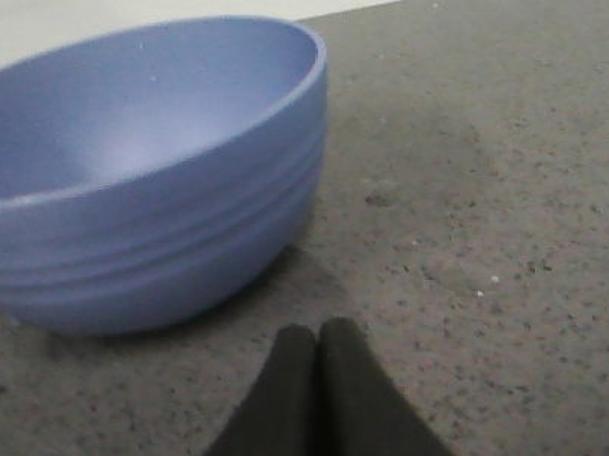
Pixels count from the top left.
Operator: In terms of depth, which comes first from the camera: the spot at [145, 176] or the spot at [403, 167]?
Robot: the spot at [145, 176]
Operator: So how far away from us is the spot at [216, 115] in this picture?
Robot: roughly 31.2 centimeters
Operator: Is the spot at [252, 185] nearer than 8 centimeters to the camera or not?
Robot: no
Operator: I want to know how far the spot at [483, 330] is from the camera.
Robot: roughly 22.1 centimeters
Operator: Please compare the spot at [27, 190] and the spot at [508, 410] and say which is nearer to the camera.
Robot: the spot at [508, 410]
